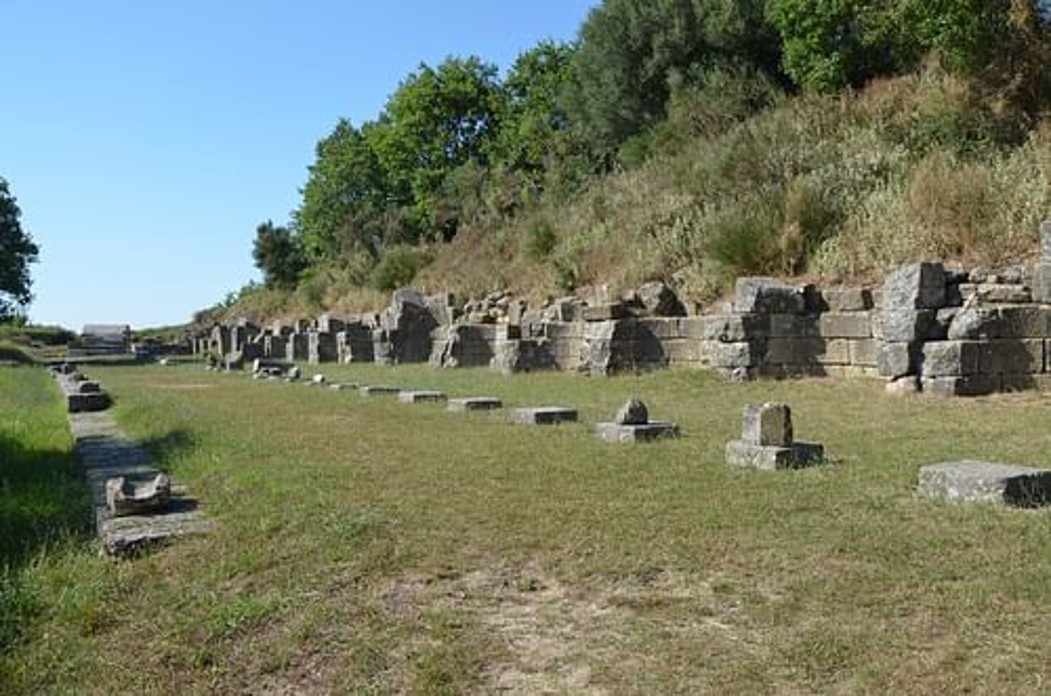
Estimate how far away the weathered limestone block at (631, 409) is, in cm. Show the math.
Edge pixels: (613, 420), (649, 419)
Actual size ~ 32.8 cm
Size in the image = sqrt((649 - 613)**2 + (420 - 419)**2) = 36 px
Focal length ~ 980 px
Distance = focal length * actual size / size in the image = 980 * 32.8 / 36 = 892.9 cm
